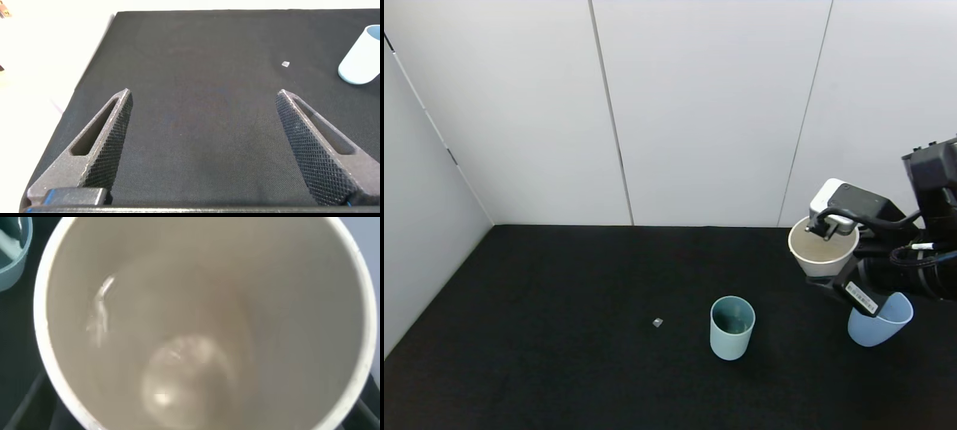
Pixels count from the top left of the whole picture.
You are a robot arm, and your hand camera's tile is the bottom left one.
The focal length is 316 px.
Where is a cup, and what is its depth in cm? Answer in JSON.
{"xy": [203, 293], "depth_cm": 12.9}
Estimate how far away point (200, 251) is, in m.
0.116
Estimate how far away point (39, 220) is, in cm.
30.7
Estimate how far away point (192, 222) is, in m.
0.105
